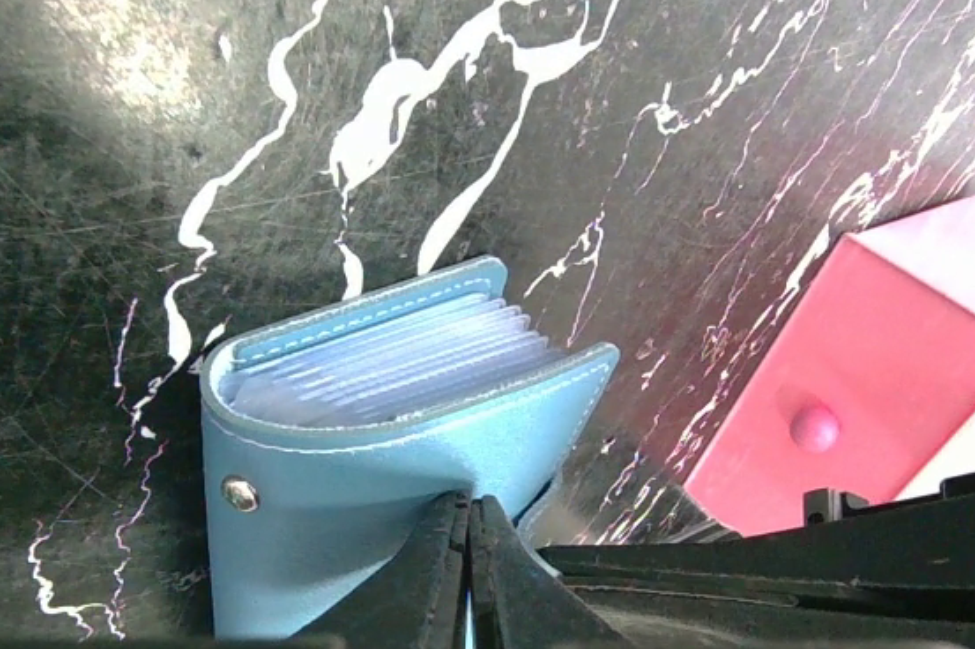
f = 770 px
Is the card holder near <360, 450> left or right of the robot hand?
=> left
